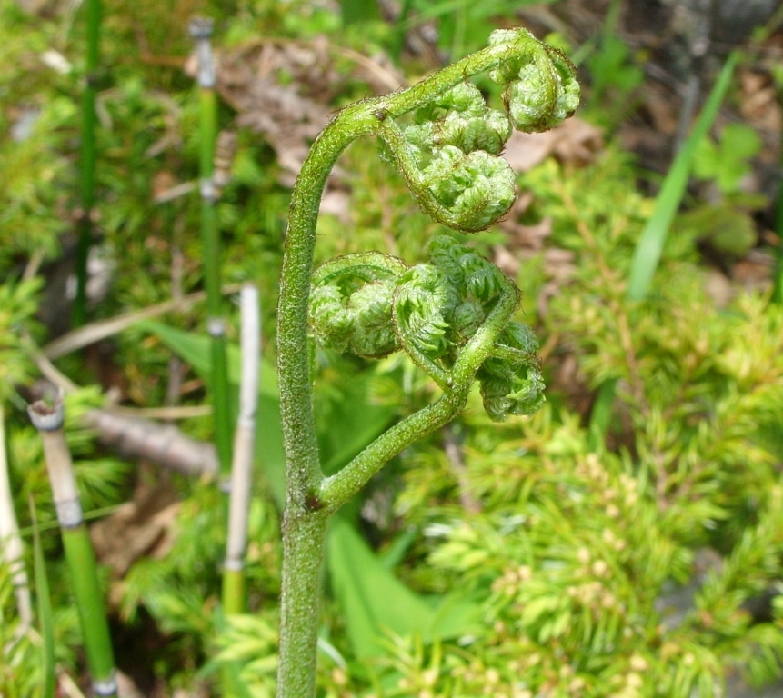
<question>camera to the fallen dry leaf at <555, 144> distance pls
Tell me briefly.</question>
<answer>Around 21.9 inches.</answer>
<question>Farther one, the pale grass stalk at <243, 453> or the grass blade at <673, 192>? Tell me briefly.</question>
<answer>It would be the grass blade.</answer>
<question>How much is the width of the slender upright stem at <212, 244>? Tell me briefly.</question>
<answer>Just about 0.2 inches.</answer>
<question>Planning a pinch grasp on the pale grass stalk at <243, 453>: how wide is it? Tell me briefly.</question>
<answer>Somewhere near 0.2 inches.</answer>
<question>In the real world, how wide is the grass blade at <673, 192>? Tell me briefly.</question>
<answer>It measures about 0.3 inches.</answer>
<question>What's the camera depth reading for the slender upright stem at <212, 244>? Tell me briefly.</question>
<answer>Its depth is about 17.3 inches.</answer>
